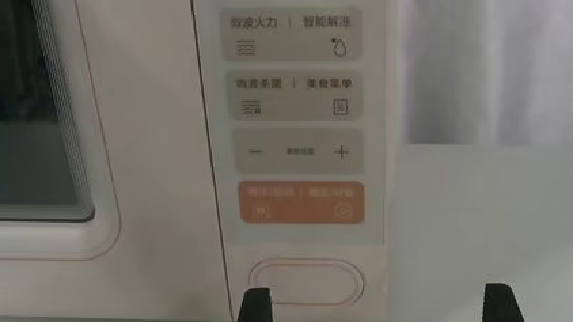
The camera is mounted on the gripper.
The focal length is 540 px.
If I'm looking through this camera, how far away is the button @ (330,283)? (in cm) I'd estimate 26.7 centimeters.
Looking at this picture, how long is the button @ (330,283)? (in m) Looks like 0.056 meters.
